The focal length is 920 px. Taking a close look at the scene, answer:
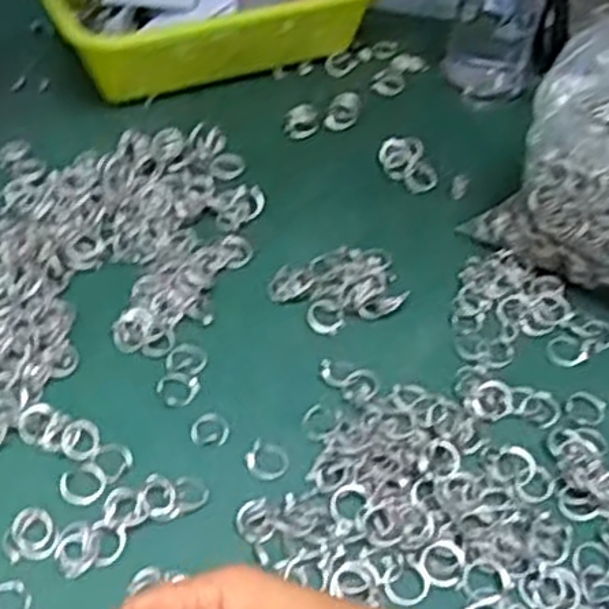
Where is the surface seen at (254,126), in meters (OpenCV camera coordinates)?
(-0.039, -0.136, 0.709)

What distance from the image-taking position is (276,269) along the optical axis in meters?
0.601

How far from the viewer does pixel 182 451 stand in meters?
0.496

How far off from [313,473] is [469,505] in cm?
8.3

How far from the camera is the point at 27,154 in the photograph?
0.657 meters

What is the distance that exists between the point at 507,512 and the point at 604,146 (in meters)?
0.226

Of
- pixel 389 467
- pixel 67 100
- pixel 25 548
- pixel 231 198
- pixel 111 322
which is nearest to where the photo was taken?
pixel 25 548

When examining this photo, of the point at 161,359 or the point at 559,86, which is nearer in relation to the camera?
the point at 161,359

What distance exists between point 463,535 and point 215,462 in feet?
0.445

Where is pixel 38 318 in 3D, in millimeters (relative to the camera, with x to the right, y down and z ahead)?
(-163, 9, 548)

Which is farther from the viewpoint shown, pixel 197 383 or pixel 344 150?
pixel 344 150

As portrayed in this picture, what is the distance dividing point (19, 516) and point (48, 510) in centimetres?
1.6

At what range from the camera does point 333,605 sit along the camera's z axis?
30.5cm

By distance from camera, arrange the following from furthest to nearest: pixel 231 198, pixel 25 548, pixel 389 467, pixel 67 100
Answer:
1. pixel 67 100
2. pixel 231 198
3. pixel 389 467
4. pixel 25 548

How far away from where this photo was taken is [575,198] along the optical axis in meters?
0.564

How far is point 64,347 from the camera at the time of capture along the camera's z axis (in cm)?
53.7

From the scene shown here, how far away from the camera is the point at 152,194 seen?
24.60 inches

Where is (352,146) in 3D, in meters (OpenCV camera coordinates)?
(0.035, -0.118, 0.704)

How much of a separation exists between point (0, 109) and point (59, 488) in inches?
13.80

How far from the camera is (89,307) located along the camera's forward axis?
56.1 centimetres

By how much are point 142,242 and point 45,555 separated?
0.231 m

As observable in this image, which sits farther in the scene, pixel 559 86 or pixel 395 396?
pixel 559 86

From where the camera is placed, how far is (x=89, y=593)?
43.5 cm
